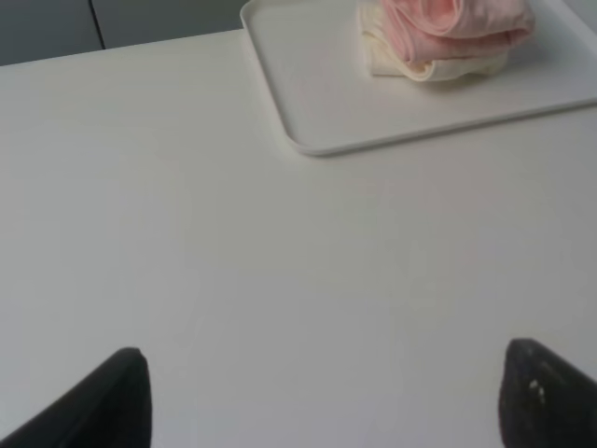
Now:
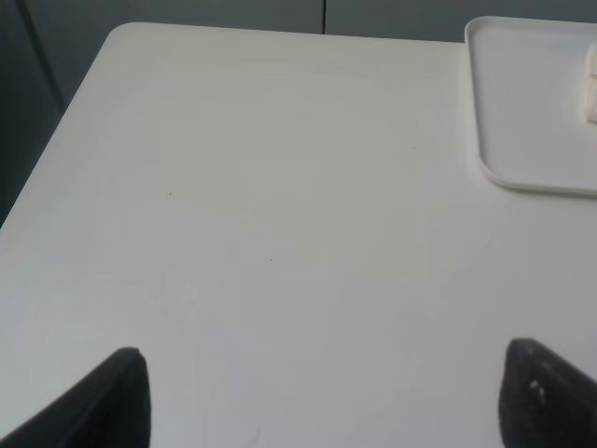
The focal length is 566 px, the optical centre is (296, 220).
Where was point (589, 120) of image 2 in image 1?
[373, 75]
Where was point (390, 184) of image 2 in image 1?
[210, 182]
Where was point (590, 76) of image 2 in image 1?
[363, 33]
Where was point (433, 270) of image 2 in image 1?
[272, 253]
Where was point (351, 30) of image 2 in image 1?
[129, 38]
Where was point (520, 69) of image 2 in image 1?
[300, 41]
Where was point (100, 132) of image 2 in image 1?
out of view
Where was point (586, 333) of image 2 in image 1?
[418, 267]
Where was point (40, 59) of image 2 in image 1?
out of view
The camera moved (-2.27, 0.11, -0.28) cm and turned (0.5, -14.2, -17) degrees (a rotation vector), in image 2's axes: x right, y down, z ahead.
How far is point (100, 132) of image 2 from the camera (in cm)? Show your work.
Match in image 1: out of view, so can't triangulate
Depth by eye: about 51.0 cm
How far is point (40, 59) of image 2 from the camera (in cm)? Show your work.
Match in image 1: out of view, so can't triangulate
Depth by eye: about 71.3 cm
